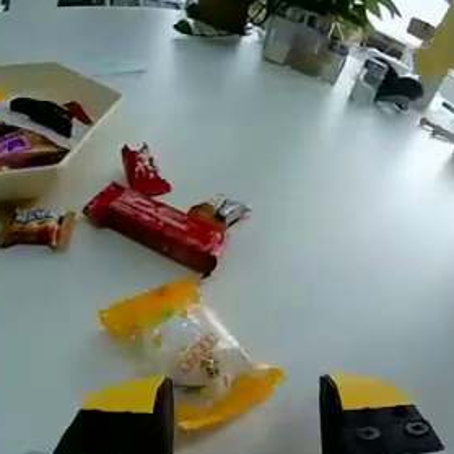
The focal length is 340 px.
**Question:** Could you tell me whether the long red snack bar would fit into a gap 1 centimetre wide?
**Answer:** No

